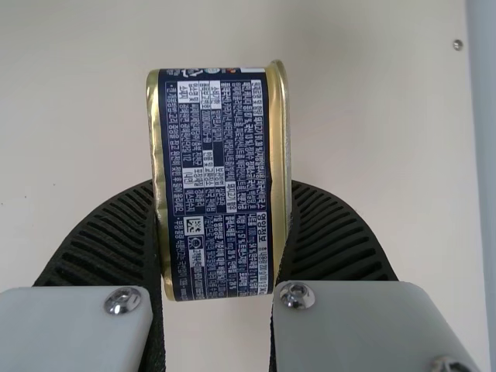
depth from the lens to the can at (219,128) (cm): 9.8
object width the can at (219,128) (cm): 4.5
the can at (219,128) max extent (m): 0.077
